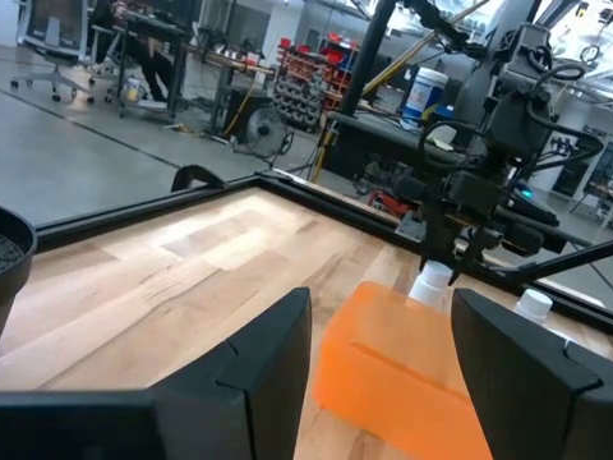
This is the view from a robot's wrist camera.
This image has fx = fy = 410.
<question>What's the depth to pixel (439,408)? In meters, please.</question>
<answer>0.29m</answer>
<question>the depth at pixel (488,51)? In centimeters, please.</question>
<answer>99cm</answer>
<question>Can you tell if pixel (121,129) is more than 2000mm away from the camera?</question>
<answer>yep</answer>
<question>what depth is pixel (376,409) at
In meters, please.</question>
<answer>0.31m</answer>
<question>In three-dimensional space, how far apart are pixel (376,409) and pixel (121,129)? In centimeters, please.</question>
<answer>355cm</answer>
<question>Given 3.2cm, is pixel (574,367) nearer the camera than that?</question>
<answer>nope</answer>
